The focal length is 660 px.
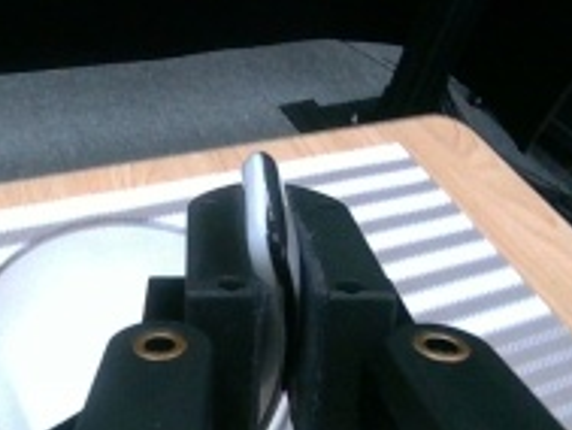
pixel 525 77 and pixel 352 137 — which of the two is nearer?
pixel 352 137

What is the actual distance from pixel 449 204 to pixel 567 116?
999 mm

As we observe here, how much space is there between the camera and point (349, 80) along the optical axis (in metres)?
1.782

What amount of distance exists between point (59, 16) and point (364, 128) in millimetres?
884

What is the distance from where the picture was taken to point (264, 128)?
5.003 ft

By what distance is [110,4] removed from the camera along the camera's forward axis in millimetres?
1194

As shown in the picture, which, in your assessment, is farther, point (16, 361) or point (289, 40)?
point (289, 40)

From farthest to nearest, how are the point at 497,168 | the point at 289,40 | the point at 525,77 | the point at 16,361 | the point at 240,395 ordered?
1. the point at 289,40
2. the point at 525,77
3. the point at 497,168
4. the point at 16,361
5. the point at 240,395

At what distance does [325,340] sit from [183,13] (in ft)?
4.239

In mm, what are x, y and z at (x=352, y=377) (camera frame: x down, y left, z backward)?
(19, -7, -79)

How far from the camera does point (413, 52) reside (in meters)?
1.408

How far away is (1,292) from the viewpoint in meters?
0.226

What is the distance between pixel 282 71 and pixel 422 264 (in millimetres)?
1399

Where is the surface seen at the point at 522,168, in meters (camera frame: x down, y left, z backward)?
(-0.106, -0.520, -1.556)

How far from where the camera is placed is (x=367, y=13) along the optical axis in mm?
1501

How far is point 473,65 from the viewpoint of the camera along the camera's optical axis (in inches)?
56.45

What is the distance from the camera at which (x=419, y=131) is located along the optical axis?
492mm
